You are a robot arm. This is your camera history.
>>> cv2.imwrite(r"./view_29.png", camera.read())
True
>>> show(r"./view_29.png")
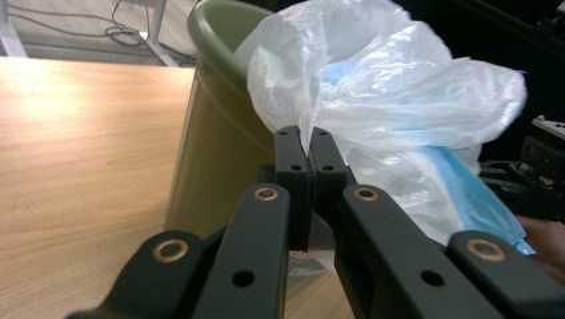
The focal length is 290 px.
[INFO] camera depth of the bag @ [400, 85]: 147 mm
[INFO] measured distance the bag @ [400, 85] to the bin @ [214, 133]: 103 mm
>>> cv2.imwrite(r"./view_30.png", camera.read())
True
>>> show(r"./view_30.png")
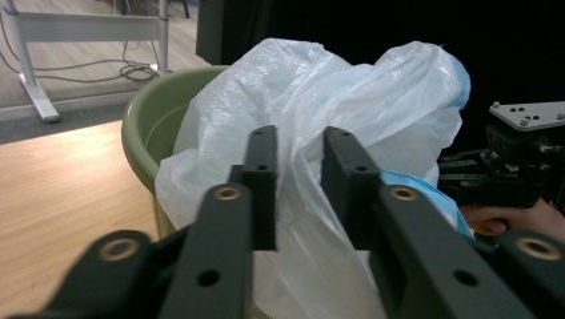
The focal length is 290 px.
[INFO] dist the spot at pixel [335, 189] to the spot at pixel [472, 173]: 280 mm
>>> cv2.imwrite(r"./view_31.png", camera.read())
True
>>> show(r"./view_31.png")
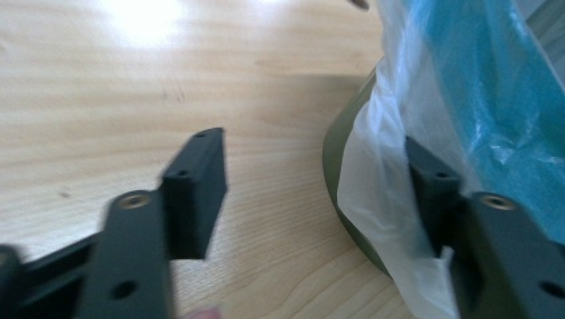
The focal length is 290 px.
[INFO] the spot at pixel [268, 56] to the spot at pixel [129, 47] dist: 107 mm
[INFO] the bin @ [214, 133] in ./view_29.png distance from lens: 164 mm
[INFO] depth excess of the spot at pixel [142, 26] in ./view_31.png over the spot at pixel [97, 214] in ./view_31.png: 70 mm
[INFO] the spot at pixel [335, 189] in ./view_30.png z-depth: 93 mm
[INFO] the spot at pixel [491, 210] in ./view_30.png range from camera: 285 mm
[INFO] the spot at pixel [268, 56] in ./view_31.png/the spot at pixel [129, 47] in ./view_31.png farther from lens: the spot at pixel [268, 56] in ./view_31.png
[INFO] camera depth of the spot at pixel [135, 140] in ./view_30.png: 162 mm
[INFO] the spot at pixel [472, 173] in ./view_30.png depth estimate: 304 mm
